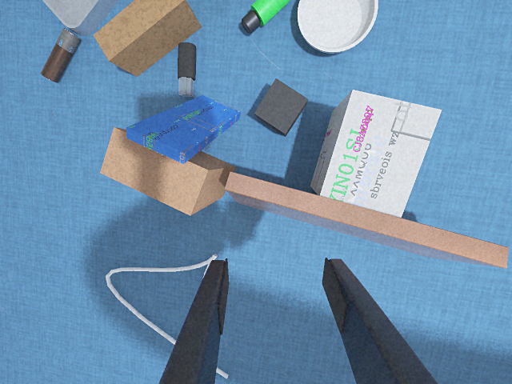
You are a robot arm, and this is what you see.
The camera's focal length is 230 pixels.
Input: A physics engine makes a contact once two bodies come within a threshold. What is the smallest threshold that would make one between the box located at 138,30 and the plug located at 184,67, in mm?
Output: 4 mm
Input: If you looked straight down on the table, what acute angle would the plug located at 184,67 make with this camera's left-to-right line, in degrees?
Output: 86°
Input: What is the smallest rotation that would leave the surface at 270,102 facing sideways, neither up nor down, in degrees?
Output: 90°
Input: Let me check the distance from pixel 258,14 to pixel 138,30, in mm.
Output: 98 mm
